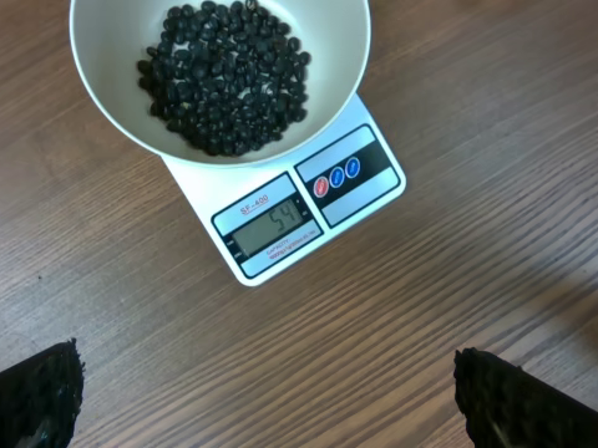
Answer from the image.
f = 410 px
The TCP must translate sideways to align with the white bowl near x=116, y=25, by 103 mm to the left.
In the camera picture, the vertical way to aim at the white bowl is up.
Along the gripper's pointing direction, the white scale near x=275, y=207 lies ahead of the fingertips by 208 mm.
